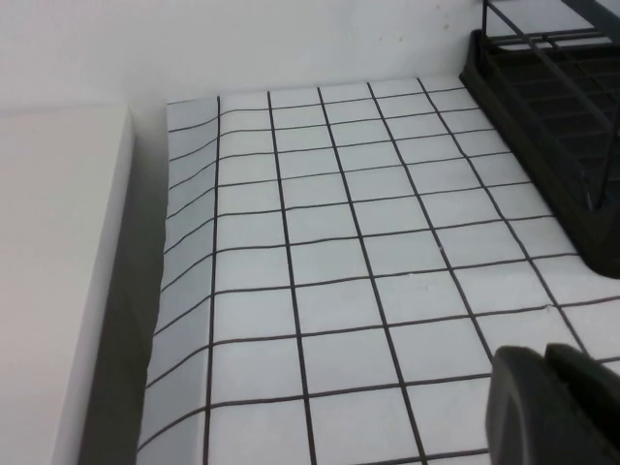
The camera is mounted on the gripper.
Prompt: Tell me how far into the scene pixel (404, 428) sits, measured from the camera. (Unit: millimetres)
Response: approximately 268 mm

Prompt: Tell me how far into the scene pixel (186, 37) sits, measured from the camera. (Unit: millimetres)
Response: approximately 509 mm

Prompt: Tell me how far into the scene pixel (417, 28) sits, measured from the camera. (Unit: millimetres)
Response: approximately 525 mm

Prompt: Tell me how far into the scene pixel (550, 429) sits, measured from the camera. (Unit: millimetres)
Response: approximately 83 mm

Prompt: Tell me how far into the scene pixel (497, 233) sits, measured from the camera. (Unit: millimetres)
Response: approximately 371 mm

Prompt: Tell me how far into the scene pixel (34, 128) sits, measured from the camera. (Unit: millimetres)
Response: approximately 515 mm

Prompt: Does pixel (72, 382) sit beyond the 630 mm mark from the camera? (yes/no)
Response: no

